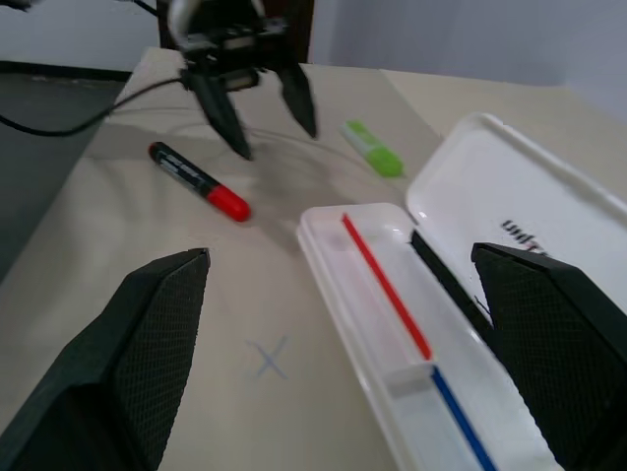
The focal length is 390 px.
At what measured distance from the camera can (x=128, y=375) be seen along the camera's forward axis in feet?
0.197

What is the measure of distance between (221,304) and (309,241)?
0.086m

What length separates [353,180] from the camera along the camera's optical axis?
399 mm

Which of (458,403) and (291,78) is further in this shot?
(291,78)

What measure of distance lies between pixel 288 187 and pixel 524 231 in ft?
0.689

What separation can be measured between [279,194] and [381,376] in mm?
201

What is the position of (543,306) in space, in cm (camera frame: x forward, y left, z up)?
(7.3, -4.3, -1.3)

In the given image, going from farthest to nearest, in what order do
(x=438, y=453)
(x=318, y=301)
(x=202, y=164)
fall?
(x=202, y=164) > (x=318, y=301) > (x=438, y=453)

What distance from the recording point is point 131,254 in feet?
0.902

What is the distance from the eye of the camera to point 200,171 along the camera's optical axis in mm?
335

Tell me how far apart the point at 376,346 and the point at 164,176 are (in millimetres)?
250

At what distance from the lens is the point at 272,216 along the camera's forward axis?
33.7 centimetres

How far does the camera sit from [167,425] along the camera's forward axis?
72mm

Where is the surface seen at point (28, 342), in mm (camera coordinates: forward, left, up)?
(209, 157, -59)

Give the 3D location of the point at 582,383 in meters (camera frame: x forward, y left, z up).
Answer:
(0.065, -0.045, -0.025)

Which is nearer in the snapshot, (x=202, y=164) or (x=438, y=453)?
(x=438, y=453)

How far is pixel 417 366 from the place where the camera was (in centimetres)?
22.2

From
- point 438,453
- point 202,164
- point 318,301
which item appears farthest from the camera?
point 202,164

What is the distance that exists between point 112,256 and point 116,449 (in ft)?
0.779

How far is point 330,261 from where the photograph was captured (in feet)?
0.944

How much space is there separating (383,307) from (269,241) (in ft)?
0.351

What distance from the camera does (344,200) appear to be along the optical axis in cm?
37.1

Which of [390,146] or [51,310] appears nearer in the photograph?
[51,310]
